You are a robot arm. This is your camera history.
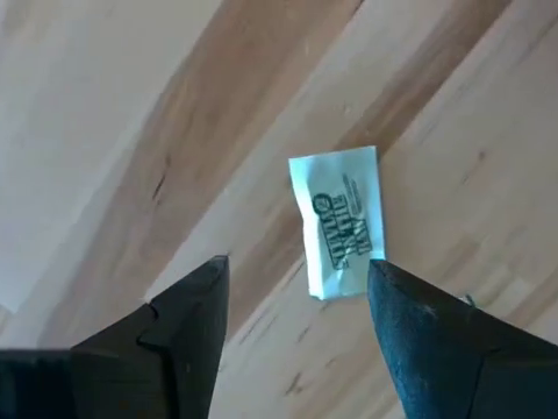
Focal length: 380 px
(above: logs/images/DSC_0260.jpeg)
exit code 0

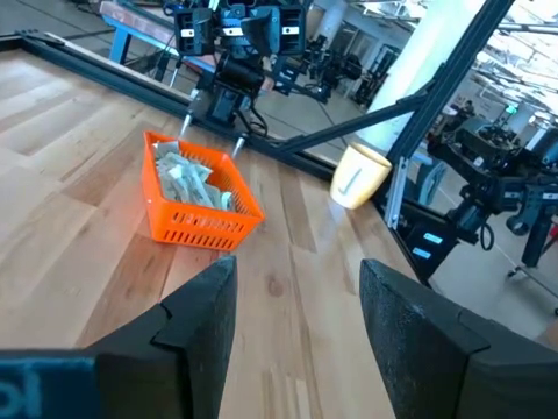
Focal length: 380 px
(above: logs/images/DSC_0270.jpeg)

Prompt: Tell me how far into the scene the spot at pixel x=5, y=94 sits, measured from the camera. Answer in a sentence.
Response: The spot at pixel x=5, y=94 sits 18.9 inches from the camera.

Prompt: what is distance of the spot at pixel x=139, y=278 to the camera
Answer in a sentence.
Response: The spot at pixel x=139, y=278 sits 12.7 inches from the camera.

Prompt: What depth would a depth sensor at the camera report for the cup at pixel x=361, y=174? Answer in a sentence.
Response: The distance between the lens and the cup at pixel x=361, y=174 is 26.5 inches.

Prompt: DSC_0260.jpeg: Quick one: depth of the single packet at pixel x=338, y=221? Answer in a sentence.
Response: The z-distance from the camera to the single packet at pixel x=338, y=221 is 6.2 inches.

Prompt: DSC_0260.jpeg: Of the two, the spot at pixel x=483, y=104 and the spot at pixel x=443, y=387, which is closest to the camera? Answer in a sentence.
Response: For the spot at pixel x=483, y=104 versus the spot at pixel x=443, y=387, closer to the camera is the spot at pixel x=443, y=387.

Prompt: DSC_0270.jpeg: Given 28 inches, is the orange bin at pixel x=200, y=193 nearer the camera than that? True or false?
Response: true

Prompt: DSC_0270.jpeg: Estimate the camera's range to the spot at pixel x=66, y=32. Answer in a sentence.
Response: The spot at pixel x=66, y=32 is at a depth of 118.9 inches.

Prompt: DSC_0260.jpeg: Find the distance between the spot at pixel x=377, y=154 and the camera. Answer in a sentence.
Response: The camera sees the spot at pixel x=377, y=154 at a depth of 6.1 inches.

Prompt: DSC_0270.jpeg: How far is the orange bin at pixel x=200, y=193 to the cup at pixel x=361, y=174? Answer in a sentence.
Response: Measured in 3D, the distance from the orange bin at pixel x=200, y=193 to the cup at pixel x=361, y=174 is 14.3 inches.

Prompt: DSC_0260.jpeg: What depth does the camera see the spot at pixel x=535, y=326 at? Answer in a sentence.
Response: The spot at pixel x=535, y=326 is at a depth of 6.5 inches.

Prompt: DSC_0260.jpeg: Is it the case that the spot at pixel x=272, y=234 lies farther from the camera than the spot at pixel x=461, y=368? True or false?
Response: true

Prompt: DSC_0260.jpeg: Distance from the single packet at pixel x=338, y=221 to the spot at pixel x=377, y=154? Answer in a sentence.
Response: The spot at pixel x=377, y=154 and the single packet at pixel x=338, y=221 are 1.2 inches apart.

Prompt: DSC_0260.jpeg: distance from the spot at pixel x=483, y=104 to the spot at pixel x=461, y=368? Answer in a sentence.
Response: Going straight from the spot at pixel x=483, y=104 to the spot at pixel x=461, y=368 covers 4.7 inches.

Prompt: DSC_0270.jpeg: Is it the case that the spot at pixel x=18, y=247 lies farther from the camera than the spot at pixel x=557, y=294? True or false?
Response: false

